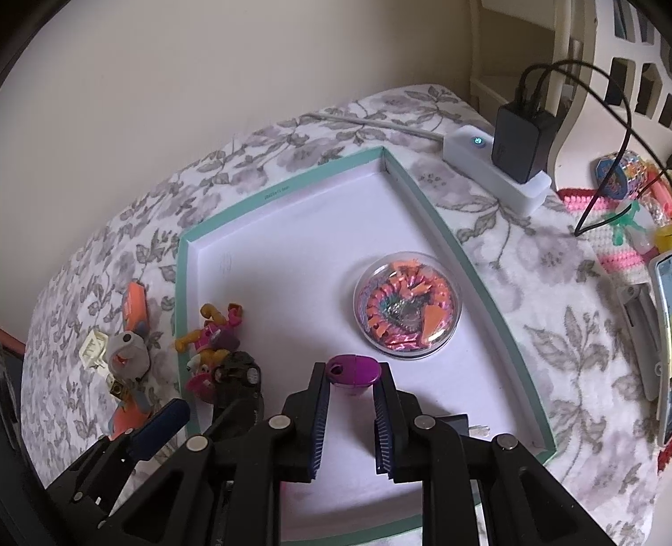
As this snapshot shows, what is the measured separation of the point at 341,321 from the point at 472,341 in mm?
95

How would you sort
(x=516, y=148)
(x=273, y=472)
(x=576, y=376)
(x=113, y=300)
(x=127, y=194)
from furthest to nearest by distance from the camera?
(x=127, y=194) > (x=113, y=300) > (x=516, y=148) > (x=576, y=376) > (x=273, y=472)

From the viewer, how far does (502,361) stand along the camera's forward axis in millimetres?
149

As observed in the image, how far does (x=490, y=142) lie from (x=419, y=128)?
0.342 ft

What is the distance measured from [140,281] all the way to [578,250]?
19.17 inches

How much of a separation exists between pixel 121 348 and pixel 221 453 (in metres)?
0.21

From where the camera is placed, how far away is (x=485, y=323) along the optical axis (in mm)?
163

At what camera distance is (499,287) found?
0.591 ft

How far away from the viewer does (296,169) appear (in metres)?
0.30

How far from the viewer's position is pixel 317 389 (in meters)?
0.10

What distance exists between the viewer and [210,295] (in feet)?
0.79

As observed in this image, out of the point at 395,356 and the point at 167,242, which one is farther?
the point at 167,242

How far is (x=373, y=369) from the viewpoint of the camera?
109 millimetres

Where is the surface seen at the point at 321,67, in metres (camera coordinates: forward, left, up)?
(0.342, 0.026, 0.327)

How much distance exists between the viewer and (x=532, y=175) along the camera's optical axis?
17.9 cm

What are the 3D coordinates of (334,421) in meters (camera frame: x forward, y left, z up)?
(0.161, 0.002, -0.097)

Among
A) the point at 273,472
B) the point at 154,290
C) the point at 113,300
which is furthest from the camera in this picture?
the point at 113,300

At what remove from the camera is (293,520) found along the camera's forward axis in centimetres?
12.9

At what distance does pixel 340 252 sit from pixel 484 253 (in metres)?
0.12

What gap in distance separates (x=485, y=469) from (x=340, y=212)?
228mm

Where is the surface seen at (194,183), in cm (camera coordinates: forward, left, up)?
(36.0, 21.4, 14.0)

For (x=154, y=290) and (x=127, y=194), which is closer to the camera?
(x=154, y=290)

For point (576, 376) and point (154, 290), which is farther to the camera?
point (154, 290)
